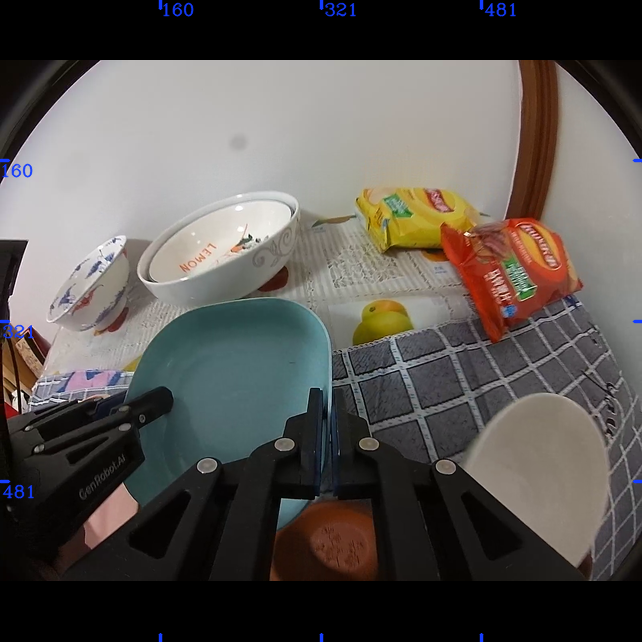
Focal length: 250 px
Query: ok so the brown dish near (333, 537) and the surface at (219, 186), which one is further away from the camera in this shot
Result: The farther one is the surface at (219, 186).
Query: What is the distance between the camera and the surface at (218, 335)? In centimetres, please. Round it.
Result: Approximately 16 centimetres.
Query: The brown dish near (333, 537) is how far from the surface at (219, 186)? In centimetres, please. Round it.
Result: Somewhere around 35 centimetres.
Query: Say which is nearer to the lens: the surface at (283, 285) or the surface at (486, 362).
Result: Should be the surface at (486, 362).
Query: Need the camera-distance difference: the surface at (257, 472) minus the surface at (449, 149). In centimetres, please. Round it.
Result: Depth difference is -18 centimetres.
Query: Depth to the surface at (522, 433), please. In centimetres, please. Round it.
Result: It's roughly 9 centimetres from the lens.
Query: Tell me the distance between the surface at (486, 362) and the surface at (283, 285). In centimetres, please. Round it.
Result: About 19 centimetres, straight-line.
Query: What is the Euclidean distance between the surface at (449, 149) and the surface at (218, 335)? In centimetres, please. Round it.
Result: Somewhere around 37 centimetres.
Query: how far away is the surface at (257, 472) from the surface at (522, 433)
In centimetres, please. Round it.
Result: My estimate is 12 centimetres.
